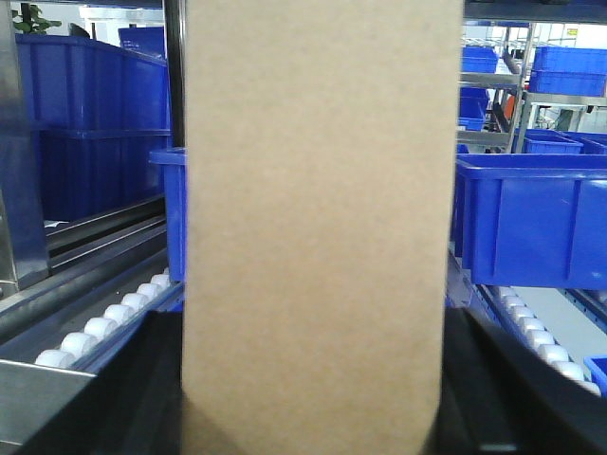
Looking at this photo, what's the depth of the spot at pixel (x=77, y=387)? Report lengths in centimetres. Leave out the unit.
36.1
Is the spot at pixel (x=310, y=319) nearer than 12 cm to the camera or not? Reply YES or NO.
YES
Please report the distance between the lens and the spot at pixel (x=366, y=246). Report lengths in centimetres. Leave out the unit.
8.1
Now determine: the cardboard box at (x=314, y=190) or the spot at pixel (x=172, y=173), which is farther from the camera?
spot at pixel (x=172, y=173)
